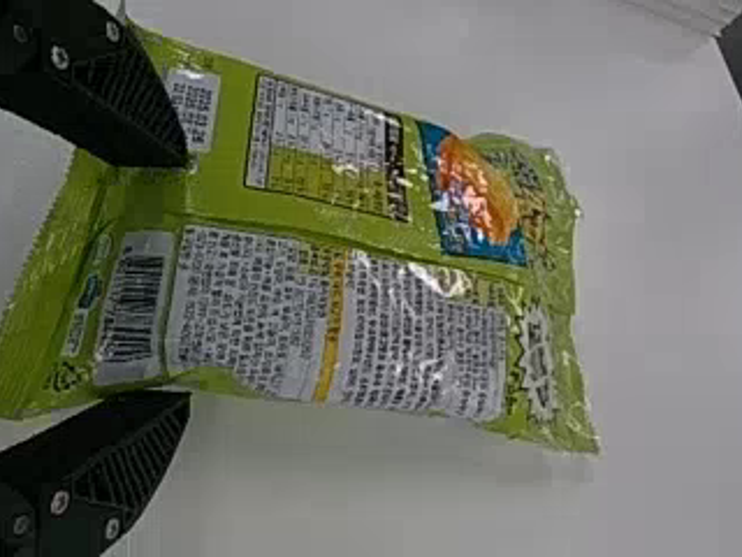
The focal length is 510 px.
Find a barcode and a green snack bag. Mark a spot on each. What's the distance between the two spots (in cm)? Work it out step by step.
Barcode: pixel (137, 284), depth ≈ 16.2 cm
Green snack bag: pixel (330, 268), depth ≈ 18.0 cm
Gap across the image ≈ 6.1 cm
Depth gap = 18.0 − 16.2 = 1.8 cm
Straight-line distance = √(gap across the image² + depth gap²) = √(6.1² + 1.8²) = 6.4 cm
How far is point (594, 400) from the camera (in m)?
0.26
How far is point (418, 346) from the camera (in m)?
0.19
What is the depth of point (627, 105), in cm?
38.6
